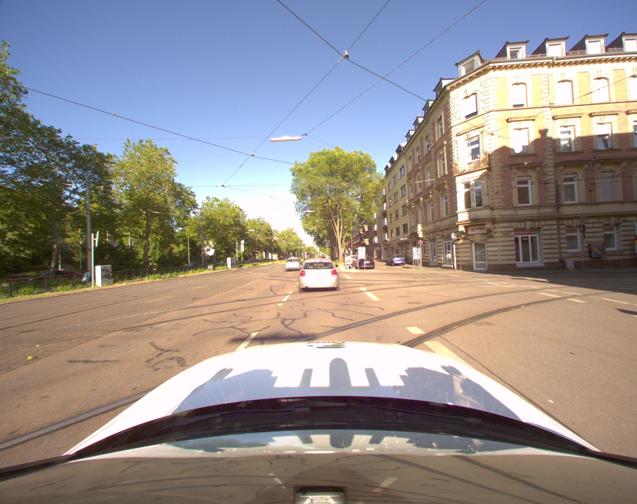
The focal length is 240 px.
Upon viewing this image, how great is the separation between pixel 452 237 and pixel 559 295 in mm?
12585

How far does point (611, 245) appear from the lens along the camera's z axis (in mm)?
18326

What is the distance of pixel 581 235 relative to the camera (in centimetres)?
1610

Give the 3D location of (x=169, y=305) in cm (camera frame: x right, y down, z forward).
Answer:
(-515, 181, 799)

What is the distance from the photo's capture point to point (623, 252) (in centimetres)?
1755

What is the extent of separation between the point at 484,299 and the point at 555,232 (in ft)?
53.2

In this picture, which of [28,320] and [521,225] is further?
[521,225]

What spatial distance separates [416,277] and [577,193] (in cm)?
1514

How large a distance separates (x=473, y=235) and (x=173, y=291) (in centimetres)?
2113

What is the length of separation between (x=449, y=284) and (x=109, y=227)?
1371 inches

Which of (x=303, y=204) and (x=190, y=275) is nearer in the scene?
(x=190, y=275)

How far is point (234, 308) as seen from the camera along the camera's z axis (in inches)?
283

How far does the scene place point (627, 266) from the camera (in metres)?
17.4

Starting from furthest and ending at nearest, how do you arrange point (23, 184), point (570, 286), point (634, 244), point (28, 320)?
point (23, 184), point (634, 244), point (570, 286), point (28, 320)

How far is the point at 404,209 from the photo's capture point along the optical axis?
35.1 meters

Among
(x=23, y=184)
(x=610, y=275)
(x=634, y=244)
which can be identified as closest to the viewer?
(x=610, y=275)

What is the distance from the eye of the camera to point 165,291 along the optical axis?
12.1m

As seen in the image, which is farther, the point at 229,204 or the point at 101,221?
the point at 229,204

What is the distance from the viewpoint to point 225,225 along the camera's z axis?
191ft

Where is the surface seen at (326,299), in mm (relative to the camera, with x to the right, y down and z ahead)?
(136, 1669, 8185)

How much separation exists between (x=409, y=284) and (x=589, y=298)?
19.4 feet

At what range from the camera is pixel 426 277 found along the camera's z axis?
14.7 metres

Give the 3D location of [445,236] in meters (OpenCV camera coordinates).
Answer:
(11.83, -1.30, 23.03)
